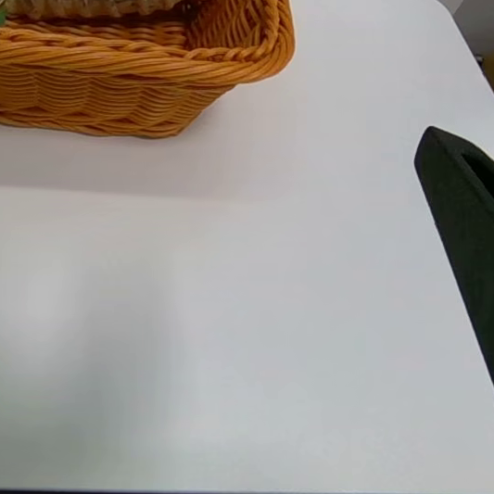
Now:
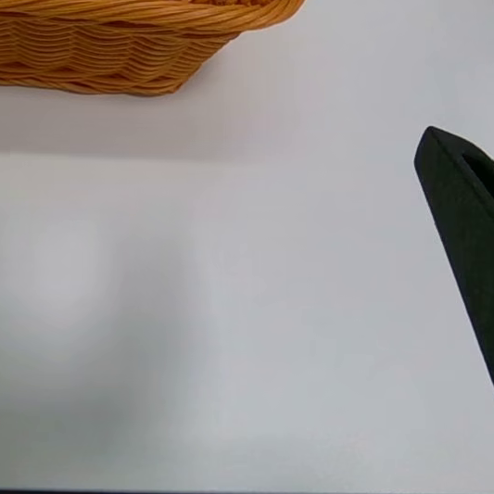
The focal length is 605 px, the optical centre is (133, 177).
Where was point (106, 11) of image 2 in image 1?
[118, 66]
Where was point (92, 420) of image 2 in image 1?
[100, 428]
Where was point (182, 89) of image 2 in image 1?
[183, 133]
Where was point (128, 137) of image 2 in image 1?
[134, 175]
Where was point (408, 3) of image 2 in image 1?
[391, 55]
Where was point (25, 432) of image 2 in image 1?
[41, 438]
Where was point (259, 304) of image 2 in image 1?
[252, 328]
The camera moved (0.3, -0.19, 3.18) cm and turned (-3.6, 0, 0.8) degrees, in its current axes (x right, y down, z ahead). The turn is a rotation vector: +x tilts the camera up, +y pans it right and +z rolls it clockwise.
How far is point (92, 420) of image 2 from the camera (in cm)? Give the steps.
Match in image 1: (100, 428)
Lens distortion: small
With the camera's turn undone = (100, 428) rotated by (3.6, 0, -0.8) degrees = (104, 385)
Parallax in y = 385 - 420 = -35 px
Pixels from centre = 385 - 177 = 208 px
Depth = (focal length * move down - pixels from centre * move ahead) / parallax = (605 * (-0.19) - 208 * 3.18) / (-35) = (-114.95 - 661.44) / (-35) = -776.39 / (-35) = 22.2 cm
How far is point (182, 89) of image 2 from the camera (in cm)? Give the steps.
Match in image 1: (183, 133)
Lens distortion: small
With the camera's turn undone = (183, 133) rotated by (3.6, 0, -0.8) degrees = (182, 94)
Parallax in y = 94 - 89 = 5 px, too small to triangulate
Estimated depth: about 33.9 cm
